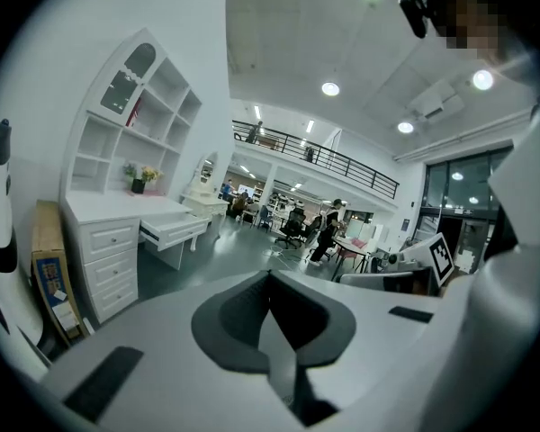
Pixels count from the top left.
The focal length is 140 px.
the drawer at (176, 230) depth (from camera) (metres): 0.82
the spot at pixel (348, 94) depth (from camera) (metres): 3.26
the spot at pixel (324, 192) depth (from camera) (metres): 5.75
